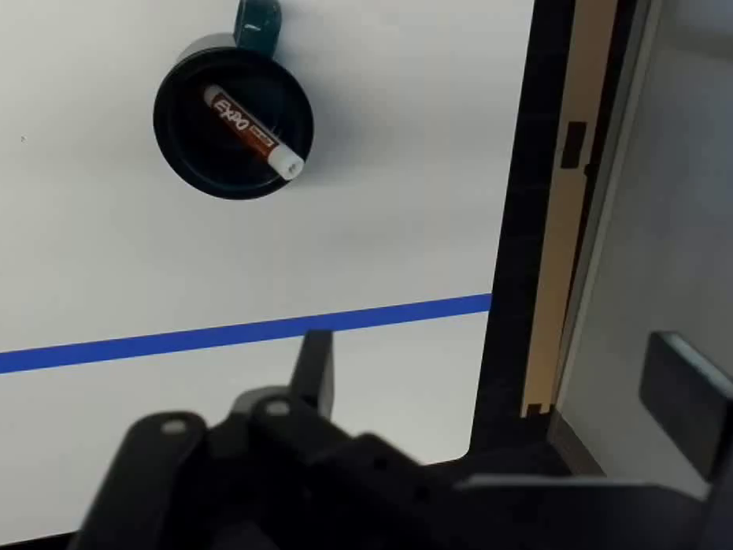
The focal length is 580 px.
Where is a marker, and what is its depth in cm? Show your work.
Location: (253, 132)
Opposite edges: (205, 89), (299, 174)
Size in the image = √((299 − 205)² + (174 − 89)²) = 127 px
Physical size ≈ 9.2 cm
Depth = focal length × physical size / size in the image = 580 × 9.2 / 127 = 42.0 cm
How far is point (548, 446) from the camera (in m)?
1.915
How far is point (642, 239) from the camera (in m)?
1.338
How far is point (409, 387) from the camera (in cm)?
67.6
